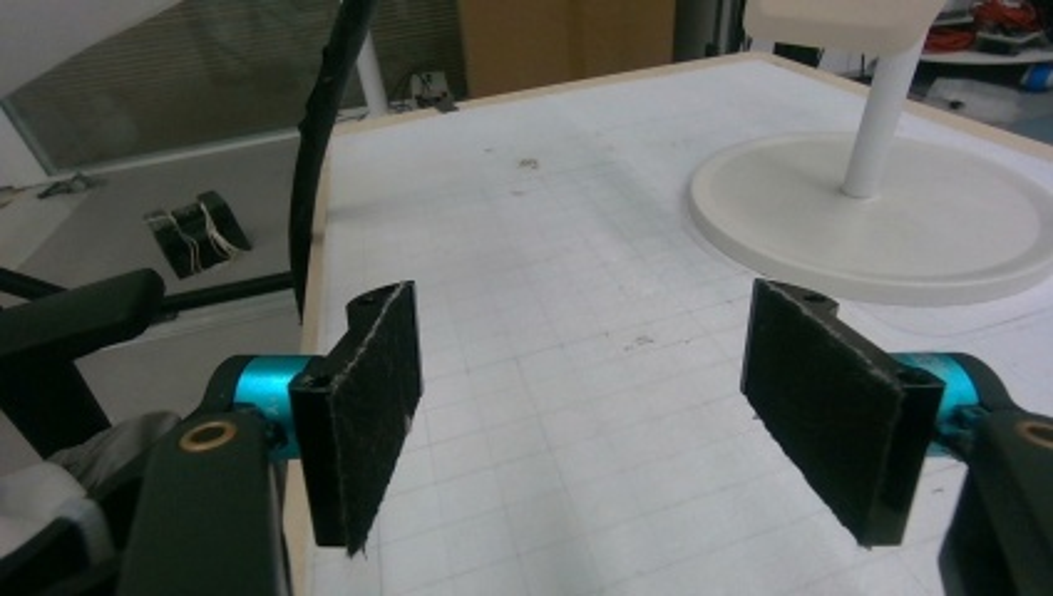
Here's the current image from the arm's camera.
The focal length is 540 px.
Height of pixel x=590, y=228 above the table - 0.0 inches.
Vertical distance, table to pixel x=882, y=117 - 2.5 inches.
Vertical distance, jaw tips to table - 4.4 inches.
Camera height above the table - 7.2 inches.
